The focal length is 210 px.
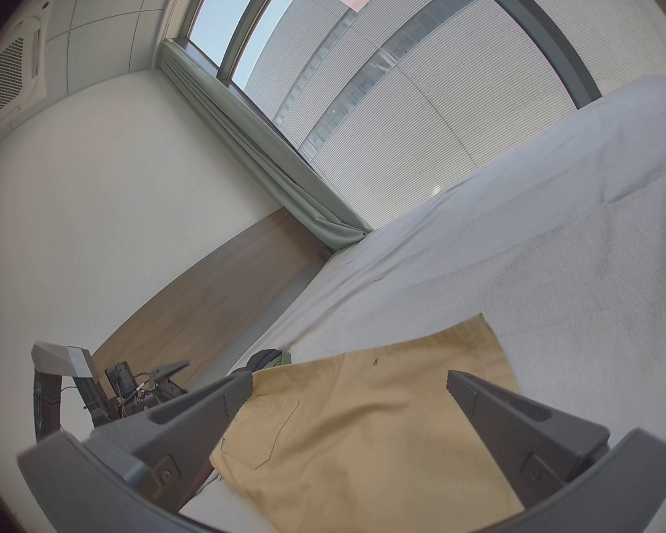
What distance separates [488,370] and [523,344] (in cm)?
4.0

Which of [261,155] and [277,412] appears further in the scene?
[261,155]

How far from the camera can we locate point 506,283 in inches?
7.77

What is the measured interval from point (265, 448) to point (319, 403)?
3.70 inches

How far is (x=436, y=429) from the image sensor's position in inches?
4.93

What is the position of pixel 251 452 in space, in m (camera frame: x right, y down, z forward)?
(-0.114, 0.246, 0.209)

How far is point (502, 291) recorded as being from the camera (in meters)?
0.193

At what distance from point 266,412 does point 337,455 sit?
17.6cm

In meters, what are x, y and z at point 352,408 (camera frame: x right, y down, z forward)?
(0.019, 0.151, 0.194)

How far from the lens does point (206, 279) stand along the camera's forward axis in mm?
934

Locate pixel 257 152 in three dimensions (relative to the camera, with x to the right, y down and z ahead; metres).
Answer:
(-0.462, -0.685, 1.134)

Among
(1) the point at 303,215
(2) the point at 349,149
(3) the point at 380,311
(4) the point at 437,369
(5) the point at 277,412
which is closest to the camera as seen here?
(4) the point at 437,369

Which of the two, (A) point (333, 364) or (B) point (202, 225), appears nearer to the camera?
(A) point (333, 364)

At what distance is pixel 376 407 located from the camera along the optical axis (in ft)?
0.591

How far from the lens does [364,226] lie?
1176mm

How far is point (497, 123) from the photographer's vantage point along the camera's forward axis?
2.007 feet

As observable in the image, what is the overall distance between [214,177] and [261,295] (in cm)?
81.5

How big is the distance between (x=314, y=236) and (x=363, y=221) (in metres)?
0.360

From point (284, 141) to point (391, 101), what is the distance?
2.052 ft

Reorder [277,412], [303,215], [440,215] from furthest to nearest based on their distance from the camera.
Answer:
[303,215] > [440,215] > [277,412]

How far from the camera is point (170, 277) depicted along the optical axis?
0.864 m

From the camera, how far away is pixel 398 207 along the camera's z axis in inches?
42.16

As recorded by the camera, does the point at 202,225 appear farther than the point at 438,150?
Yes
